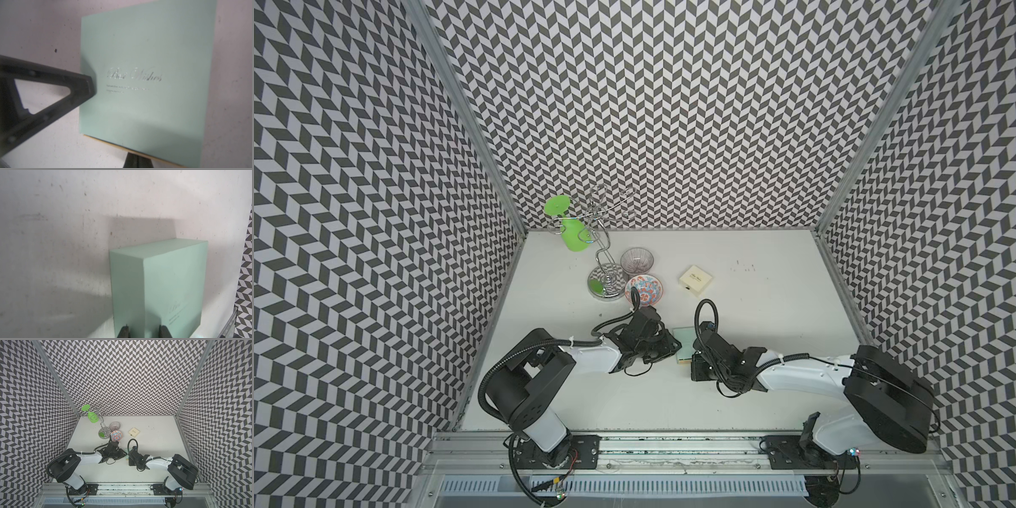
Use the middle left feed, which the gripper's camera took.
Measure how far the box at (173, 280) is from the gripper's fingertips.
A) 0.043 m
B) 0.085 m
A
